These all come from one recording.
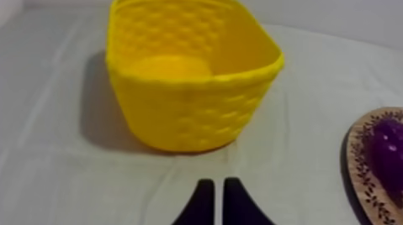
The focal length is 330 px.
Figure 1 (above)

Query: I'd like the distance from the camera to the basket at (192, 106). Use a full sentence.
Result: In this image, the depth of the basket at (192, 106) is roughly 12.5 in.
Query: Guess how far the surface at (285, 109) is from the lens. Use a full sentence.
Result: The distance from the camera to the surface at (285, 109) is 18.5 in.
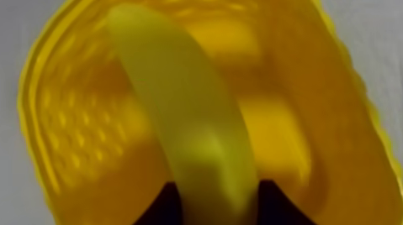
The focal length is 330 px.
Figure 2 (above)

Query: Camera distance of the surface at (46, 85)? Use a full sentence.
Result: Along the camera's viewing axis, the surface at (46, 85) is 7.8 in out.
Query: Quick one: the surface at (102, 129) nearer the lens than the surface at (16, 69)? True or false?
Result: True
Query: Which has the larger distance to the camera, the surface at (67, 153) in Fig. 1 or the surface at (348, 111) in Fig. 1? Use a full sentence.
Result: When the surface at (67, 153) in Fig. 1 and the surface at (348, 111) in Fig. 1 are compared by camera distance, the farther is the surface at (348, 111) in Fig. 1.
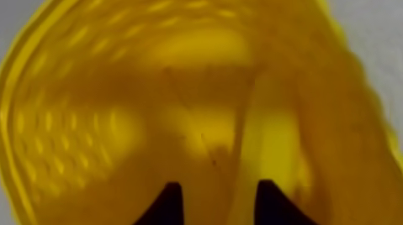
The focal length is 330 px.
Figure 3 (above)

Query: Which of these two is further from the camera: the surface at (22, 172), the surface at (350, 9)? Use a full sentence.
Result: Comparing how far the surface at (22, 172) and the surface at (350, 9) are from the camera, the farther is the surface at (350, 9).
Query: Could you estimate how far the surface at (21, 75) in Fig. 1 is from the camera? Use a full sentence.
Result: The surface at (21, 75) in Fig. 1 appears at a camera distance of 18.4 in.
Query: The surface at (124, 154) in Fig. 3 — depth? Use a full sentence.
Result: The range from the camera to the surface at (124, 154) in Fig. 3 is 9.3 in.
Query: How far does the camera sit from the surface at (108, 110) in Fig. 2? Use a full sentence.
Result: Along the camera's viewing axis, the surface at (108, 110) in Fig. 2 is 9.5 in out.
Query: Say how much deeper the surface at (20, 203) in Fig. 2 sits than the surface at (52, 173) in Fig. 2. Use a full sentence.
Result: Along the optical axis, the surface at (20, 203) in Fig. 2 is offset behind the surface at (52, 173) in Fig. 2 by 4.7 in.
